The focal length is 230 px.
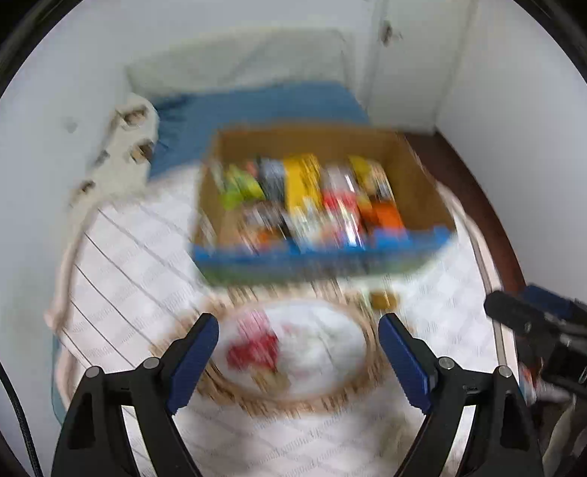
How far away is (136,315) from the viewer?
269 millimetres

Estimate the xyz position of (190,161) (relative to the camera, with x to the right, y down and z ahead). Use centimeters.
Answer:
(-46.6, -35.6, 93.3)

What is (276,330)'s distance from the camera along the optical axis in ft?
0.943

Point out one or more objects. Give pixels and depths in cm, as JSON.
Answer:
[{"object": "cardboard box", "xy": [419, 184], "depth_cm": 32.8}, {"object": "blue blanket", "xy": [258, 109], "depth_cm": 113.8}, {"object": "red packet", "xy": [347, 212], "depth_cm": 34.1}]

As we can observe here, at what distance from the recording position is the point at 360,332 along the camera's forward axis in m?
0.292

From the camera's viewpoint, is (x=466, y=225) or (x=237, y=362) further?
(x=466, y=225)

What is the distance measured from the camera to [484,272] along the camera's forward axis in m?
0.336

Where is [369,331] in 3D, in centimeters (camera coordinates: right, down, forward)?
(10.8, 13.0, 29.4)

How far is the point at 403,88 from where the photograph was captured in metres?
1.451

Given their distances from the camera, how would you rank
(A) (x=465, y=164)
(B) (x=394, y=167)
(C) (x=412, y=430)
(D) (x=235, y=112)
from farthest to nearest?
(A) (x=465, y=164) → (D) (x=235, y=112) → (B) (x=394, y=167) → (C) (x=412, y=430)

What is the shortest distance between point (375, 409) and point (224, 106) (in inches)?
57.90

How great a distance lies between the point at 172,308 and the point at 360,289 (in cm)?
27.0

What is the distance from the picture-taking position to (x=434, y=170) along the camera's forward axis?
5.192ft

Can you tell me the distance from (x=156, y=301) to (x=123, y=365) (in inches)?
4.84

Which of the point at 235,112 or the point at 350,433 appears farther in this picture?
the point at 235,112

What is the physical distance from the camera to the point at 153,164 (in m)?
0.929

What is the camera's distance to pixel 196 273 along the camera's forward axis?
0.306m

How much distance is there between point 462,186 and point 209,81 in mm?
2065
